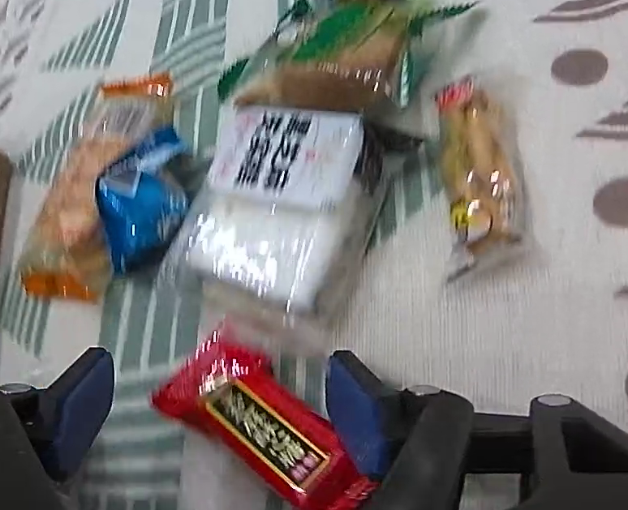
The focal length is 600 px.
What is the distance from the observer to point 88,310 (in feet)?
0.747

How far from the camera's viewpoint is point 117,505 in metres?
0.181

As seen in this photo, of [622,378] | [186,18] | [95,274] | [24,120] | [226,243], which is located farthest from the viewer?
[24,120]

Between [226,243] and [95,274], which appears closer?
[226,243]

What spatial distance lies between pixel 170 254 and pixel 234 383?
73 mm

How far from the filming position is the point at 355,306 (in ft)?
0.559

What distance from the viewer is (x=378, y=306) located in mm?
167

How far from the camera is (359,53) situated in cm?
17.5

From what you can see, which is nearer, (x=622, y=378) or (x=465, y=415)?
(x=465, y=415)

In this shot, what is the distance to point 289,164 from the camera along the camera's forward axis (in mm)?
171

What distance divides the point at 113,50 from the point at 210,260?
19.4 centimetres

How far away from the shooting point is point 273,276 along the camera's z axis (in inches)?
6.57

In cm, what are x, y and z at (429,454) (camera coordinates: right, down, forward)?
(1.6, 2.7, 7.8)

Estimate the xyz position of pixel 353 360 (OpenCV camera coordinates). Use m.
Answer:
(0.009, 0.023, 0.134)

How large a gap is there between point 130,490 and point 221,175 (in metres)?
0.107

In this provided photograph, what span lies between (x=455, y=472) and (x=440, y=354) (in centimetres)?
8.0

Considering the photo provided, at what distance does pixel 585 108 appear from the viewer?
158 millimetres

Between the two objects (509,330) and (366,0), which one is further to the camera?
(366,0)

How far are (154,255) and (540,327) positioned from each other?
0.142 m

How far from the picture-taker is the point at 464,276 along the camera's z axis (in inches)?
6.20

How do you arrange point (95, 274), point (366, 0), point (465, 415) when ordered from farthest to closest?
1. point (95, 274)
2. point (366, 0)
3. point (465, 415)

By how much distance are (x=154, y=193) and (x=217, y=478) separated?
10.1cm

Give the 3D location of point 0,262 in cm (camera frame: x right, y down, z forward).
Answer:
(-15.7, 0.5, 27.6)
